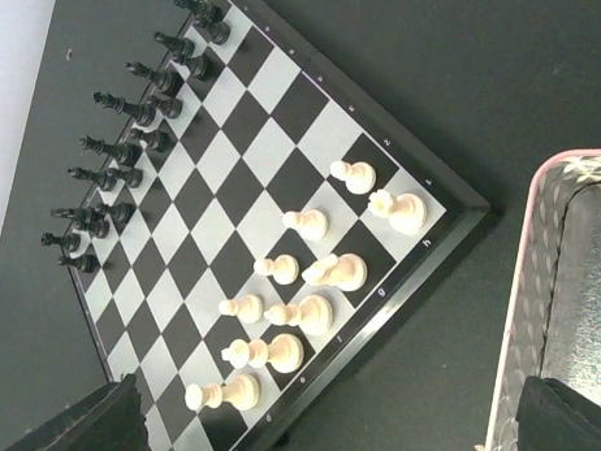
**Tell me the distance between the camera and the spot at pixel 262,126. Answer in millimetres.**
Close to 309 millimeters.

**Please report the distance between the lens and the spot at pixel 91,368. Answer in millimetres.**
I'd say 423 millimeters.

**Distance of the spot at pixel 5,156 from the lens in millimetres?**
Roughly 670 millimeters from the viewpoint.

**depth of the spot at pixel 565,61
Answer in millimetres.**
The depth is 212 millimeters.

**How far away does the spot at pixel 39,302 sit from the point where this was shot in millimetres?**
The depth is 510 millimeters.

**Estimate the distance from the camera to the spot at pixel 161,125. Answer in millimetres.**
Roughly 383 millimeters from the viewpoint.

